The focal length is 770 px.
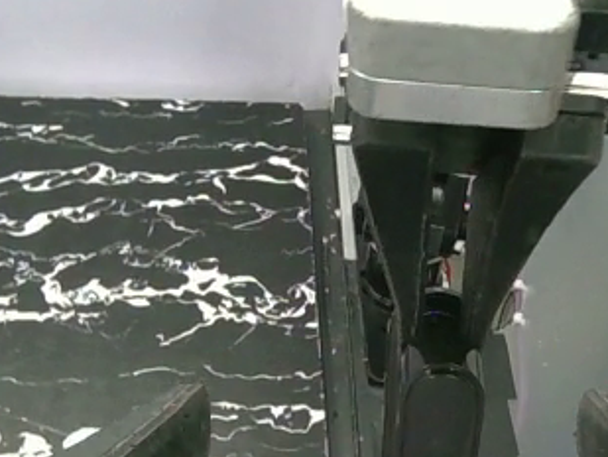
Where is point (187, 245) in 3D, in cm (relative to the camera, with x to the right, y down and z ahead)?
(-9.7, 1.6, 67.9)

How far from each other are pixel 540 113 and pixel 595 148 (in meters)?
0.053

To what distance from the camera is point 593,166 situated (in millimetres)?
194

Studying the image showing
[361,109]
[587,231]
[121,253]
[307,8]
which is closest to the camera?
[361,109]

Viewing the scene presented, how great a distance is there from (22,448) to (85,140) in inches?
12.93

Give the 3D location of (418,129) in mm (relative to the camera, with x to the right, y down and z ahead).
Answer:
(29, -25, 197)

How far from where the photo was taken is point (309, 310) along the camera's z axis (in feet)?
2.073

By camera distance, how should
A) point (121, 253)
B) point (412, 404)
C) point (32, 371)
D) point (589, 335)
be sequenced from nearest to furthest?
1. point (412, 404)
2. point (32, 371)
3. point (589, 335)
4. point (121, 253)

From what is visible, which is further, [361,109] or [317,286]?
[317,286]

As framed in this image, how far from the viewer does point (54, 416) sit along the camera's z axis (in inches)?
21.86

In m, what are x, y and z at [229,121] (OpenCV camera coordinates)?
(-0.072, -0.105, 0.803)

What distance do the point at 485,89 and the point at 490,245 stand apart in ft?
0.313

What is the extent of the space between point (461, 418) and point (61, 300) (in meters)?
0.460

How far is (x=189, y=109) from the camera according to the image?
81.2 cm

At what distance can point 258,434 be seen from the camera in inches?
21.60

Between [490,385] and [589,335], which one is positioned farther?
[589,335]

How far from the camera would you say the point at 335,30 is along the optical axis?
78.9cm

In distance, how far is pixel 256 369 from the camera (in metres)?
0.589

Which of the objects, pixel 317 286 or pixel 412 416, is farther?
pixel 317 286

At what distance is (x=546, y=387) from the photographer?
58.4 centimetres

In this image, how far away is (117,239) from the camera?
0.681m

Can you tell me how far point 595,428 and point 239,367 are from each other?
479 millimetres

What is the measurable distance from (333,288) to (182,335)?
0.130 m
